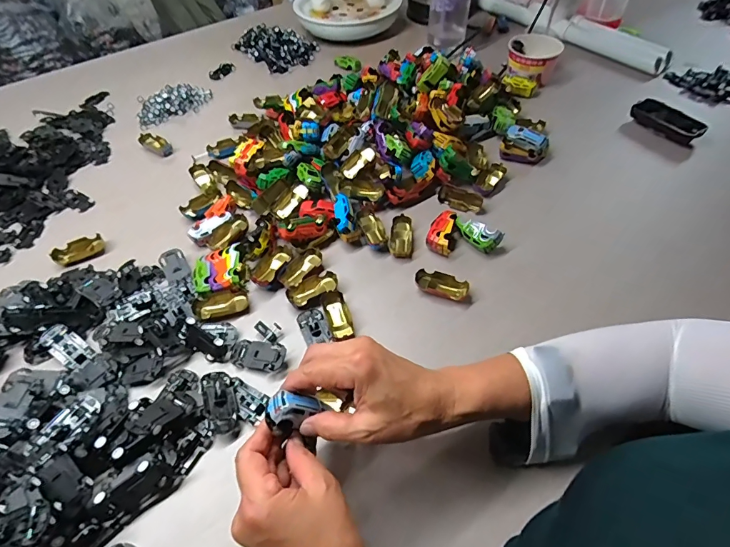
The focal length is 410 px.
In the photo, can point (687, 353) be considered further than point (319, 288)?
No

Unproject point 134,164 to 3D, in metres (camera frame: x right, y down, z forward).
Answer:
(-0.395, -0.187, 0.699)

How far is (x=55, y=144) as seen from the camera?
27.98 inches

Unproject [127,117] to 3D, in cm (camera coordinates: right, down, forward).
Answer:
(-45.5, -29.9, 78.1)

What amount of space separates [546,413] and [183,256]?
0.469 m

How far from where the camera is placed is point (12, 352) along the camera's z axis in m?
0.478

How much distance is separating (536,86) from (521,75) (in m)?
0.035

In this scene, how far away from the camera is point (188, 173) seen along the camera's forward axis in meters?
0.655

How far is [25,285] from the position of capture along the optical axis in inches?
19.63

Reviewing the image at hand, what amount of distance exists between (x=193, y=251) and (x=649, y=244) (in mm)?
646

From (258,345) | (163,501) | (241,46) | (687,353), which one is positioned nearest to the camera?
(687,353)

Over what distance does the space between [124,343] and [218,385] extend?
0.131 metres

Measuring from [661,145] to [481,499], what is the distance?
0.579 m

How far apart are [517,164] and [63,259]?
66.8 centimetres

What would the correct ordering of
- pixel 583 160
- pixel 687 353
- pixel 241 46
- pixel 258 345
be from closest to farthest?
pixel 687 353, pixel 258 345, pixel 583 160, pixel 241 46

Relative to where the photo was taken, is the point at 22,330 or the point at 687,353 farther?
the point at 22,330

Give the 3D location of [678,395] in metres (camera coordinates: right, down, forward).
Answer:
(0.260, 0.101, 0.339)

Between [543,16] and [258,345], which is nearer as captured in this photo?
[258,345]

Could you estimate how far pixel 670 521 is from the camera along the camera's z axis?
0.208 metres

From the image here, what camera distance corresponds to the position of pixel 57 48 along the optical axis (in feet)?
5.875

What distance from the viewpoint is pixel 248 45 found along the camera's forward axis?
3.040 ft

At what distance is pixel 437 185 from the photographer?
625 millimetres

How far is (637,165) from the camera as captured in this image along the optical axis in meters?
0.617
